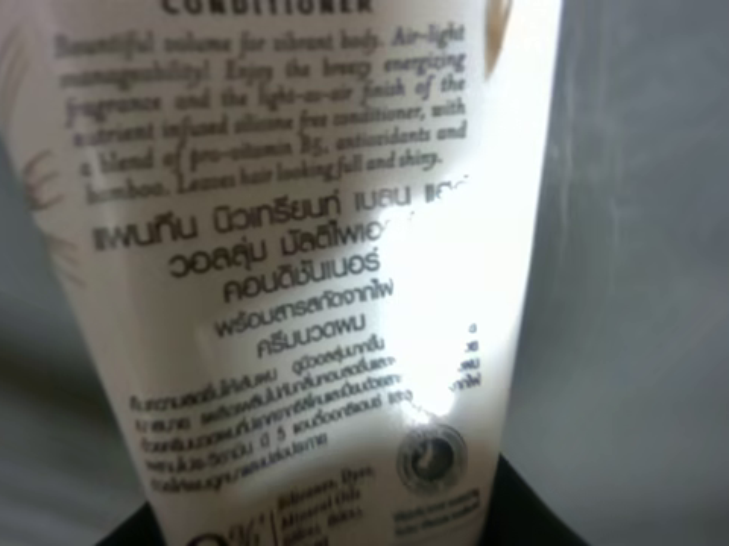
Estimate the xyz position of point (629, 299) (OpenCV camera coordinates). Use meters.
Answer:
(0.049, 0.005, 0.093)

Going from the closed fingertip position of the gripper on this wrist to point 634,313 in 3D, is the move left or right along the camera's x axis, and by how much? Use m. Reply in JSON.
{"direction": "right", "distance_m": 0.056}

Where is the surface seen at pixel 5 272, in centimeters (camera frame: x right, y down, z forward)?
(-6.5, 0.0, 8.6)

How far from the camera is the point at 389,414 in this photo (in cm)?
6.2

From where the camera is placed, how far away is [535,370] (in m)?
0.099

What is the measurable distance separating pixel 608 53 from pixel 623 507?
0.317ft

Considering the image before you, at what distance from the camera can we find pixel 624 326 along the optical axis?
95 mm

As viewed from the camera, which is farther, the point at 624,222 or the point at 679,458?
the point at 679,458

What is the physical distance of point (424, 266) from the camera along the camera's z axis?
61mm

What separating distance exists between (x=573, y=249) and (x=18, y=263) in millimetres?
99

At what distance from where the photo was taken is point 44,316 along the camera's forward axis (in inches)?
3.54

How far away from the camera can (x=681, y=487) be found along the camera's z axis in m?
0.110

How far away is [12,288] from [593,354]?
0.111 m

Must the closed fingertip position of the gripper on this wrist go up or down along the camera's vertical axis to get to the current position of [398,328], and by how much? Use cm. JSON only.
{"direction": "up", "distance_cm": 2.7}

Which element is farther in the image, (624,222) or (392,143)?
(624,222)

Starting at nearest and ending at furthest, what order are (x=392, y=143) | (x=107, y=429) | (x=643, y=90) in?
(x=392, y=143) → (x=643, y=90) → (x=107, y=429)

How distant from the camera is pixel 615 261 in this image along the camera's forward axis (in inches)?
3.54

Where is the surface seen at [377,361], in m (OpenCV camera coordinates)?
(0.002, 0.011, 0.061)

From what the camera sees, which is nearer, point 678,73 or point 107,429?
point 678,73

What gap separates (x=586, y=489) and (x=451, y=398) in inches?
2.75

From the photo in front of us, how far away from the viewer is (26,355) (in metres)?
0.094

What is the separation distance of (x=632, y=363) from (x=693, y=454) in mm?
28

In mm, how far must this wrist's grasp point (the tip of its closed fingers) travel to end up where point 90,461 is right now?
57

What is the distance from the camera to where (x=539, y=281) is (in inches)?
3.60

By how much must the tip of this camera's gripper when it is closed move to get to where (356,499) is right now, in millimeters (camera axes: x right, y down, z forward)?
(4, -5, -33)

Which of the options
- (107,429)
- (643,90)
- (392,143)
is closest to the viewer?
(392,143)

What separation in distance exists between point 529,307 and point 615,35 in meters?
0.047
